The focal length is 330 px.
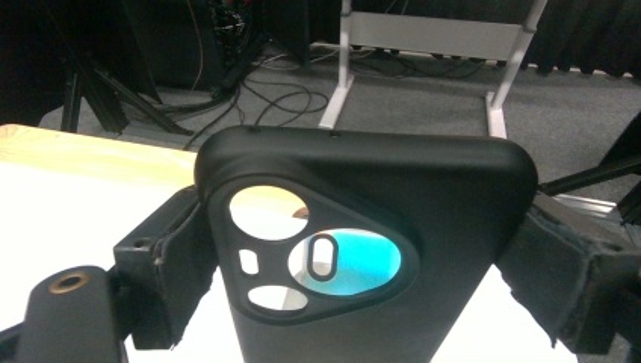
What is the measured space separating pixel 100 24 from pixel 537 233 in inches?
60.42

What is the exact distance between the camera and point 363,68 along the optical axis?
6.209 ft

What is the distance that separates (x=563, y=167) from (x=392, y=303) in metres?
1.598

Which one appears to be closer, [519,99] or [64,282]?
[64,282]

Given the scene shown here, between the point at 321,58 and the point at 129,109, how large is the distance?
3.438 ft

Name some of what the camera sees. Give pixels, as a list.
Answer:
- case (363, 250)

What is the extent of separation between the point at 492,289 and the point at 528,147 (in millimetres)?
1359

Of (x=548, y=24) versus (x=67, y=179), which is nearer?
(x=67, y=179)

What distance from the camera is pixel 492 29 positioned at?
135.8 centimetres

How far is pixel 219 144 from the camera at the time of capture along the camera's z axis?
7.2 cm

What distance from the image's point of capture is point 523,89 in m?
1.729

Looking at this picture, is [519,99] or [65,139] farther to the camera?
[519,99]

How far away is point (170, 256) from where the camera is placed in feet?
0.227

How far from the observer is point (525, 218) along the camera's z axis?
0.078 metres

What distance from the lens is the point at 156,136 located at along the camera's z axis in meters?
1.488

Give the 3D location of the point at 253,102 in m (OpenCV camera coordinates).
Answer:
(-0.339, -0.401, 1.678)

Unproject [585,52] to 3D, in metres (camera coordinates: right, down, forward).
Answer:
(1.414, -0.683, 1.734)

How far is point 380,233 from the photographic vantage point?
0.078 meters
